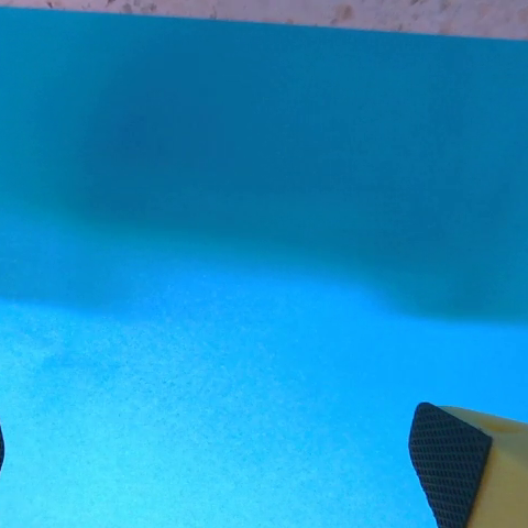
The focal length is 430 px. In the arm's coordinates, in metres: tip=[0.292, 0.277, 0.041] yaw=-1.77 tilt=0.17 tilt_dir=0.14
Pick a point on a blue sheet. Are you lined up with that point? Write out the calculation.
Blue sheet: pixel (200, 246)
Spot straight below the gripper: (212, 353)
Offset right in the picture ≈ -0.003 m
Offset up in the picture ≈ 0.032 m
Picture right, in the arm's axes = (cos(yaw), sin(yaw)) = (cos(-1.77), sin(-1.77)) = (-0.198, -0.980)
Picture up, in the arm's axes = (-sin(yaw), cos(yaw)) = (0.980, -0.198)
Move = offset right × picture right + offset up × picture up = -0.003 × (-0.198, -0.980) + 0.032 × (0.980, -0.198) = (0.032, -0.003) m
Target = tip + move = (0.292, 0.277) + (0.032, -0.003) = (0.324, 0.274) m
Length of the move = √(0.032² + (-0.003)²) = 0.032 m
Lined up (within 0.02 m)? 0.032 ≥ 0.02, so no
